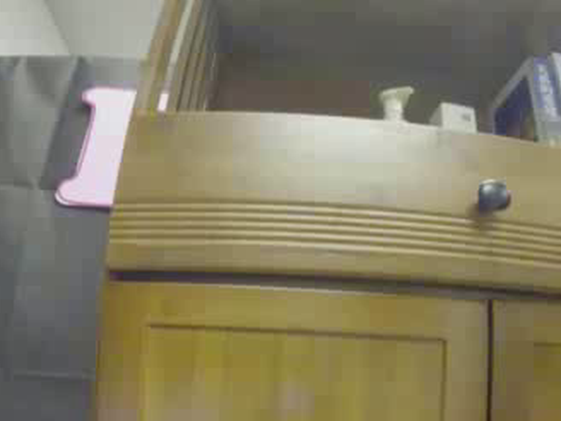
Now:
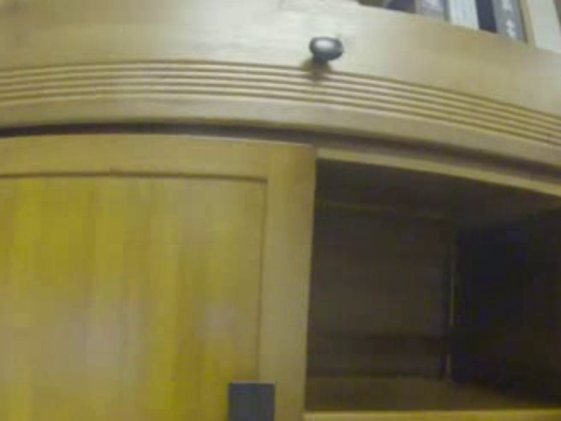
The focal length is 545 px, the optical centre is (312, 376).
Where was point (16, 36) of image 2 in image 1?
[169, 161]
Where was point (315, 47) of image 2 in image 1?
[482, 193]
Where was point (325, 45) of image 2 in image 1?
[491, 191]
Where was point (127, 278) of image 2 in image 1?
out of view
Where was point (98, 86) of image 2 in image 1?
[270, 231]
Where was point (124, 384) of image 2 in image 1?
out of view
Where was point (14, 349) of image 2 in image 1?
out of view
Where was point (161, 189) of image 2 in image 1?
[344, 345]
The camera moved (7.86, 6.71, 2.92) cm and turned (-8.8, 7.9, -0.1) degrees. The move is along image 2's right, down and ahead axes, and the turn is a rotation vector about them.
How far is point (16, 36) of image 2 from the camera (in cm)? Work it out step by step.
Same point in image 1: (169, 161)
Lens distortion: too large to triangulate
Depth ≈ 31.6 cm
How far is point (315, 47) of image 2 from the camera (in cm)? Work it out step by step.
Same point in image 1: (482, 193)
Lens distortion: too large to triangulate
Depth ≈ 34.9 cm
